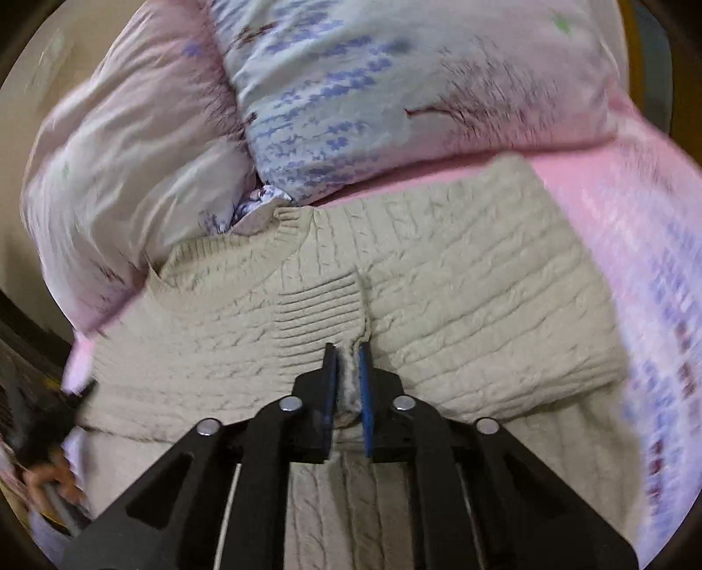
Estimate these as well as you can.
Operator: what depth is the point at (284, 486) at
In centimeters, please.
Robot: about 5.1 cm
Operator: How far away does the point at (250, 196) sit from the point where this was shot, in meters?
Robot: about 0.258 m
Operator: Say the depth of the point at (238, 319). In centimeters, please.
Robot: about 18.2 cm
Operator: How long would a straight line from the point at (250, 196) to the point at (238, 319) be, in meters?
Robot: about 0.143 m
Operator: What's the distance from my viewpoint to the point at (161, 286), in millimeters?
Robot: about 240 mm
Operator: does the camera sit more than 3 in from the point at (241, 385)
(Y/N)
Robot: Y
